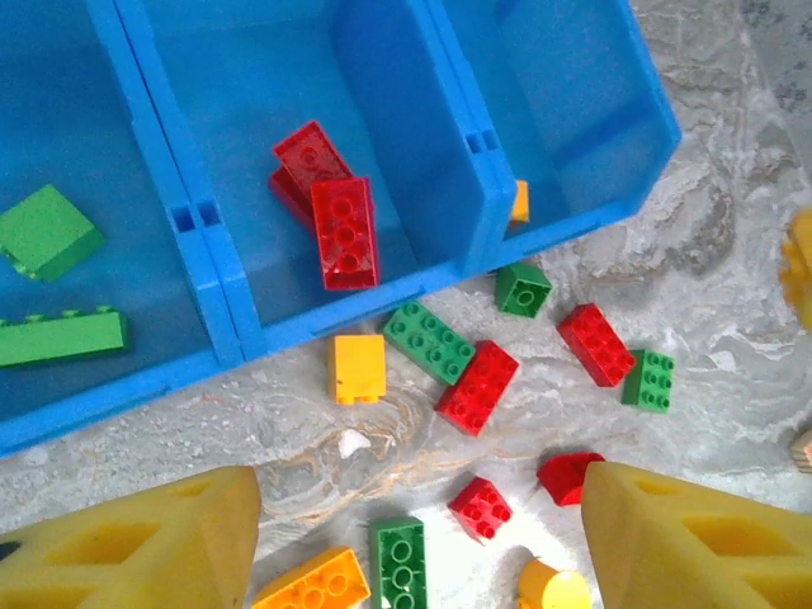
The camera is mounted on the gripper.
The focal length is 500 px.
- If you average the pixel positions of the red lego near column 466, row 405 and the glossy red brick near column 343, row 202, is the result to the right or left of the red lego near column 466, row 405?
= left
- Trimming the picture strip by strip from its bottom, does the glossy red brick near column 343, row 202 survive longer than the red lego near column 466, row 405?
= yes
- With zero at the image's left edge, would a horizontal ruler reading at the red lego near column 466, row 405 exceed one at the glossy red brick near column 343, row 202?
= yes
- If y grows downward from the top of the photo, does the red lego near column 466, row 405 have a bigger y than the glossy red brick near column 343, row 202?
= yes
